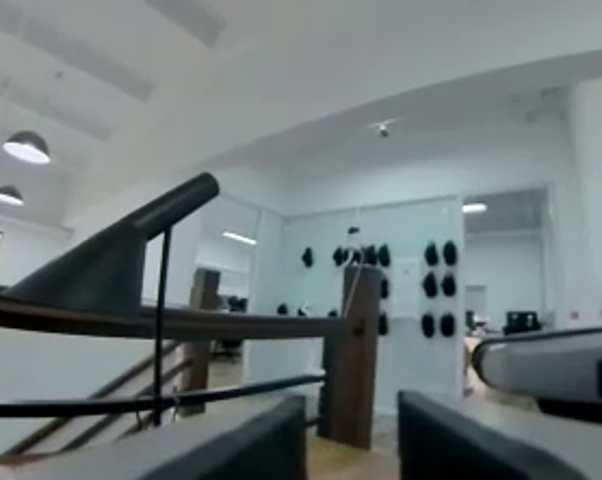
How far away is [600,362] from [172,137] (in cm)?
380.5

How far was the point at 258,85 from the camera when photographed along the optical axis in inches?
101.19

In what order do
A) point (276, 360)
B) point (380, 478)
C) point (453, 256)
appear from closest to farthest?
point (380, 478) → point (453, 256) → point (276, 360)

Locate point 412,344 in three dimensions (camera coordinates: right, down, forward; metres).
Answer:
(1.296, 1.255, 3.599)

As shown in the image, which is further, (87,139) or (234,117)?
(87,139)

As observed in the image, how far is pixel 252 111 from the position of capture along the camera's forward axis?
2.517 meters

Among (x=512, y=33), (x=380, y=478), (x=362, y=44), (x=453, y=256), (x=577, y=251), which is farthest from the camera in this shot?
(x=453, y=256)

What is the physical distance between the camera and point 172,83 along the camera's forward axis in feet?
12.766

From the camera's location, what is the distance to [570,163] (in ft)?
9.009

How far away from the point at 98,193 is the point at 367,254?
158.01 inches

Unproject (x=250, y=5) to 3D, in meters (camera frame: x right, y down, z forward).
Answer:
(-0.569, -2.360, 2.883)

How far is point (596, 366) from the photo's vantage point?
0.102 m

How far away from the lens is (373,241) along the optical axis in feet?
13.590

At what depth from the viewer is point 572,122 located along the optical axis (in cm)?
251.8

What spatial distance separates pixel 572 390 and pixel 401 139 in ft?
14.274

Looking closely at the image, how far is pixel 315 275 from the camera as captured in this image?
453.9 cm

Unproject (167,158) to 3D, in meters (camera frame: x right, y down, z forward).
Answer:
(-1.412, -0.846, 3.317)

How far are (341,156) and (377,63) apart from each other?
280.7cm

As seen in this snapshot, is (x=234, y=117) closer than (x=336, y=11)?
No

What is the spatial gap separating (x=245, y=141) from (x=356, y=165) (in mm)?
2296

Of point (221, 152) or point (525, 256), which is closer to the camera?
point (221, 152)

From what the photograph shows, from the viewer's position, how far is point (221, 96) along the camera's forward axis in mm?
2938

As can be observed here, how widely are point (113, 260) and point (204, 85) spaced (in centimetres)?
338.1
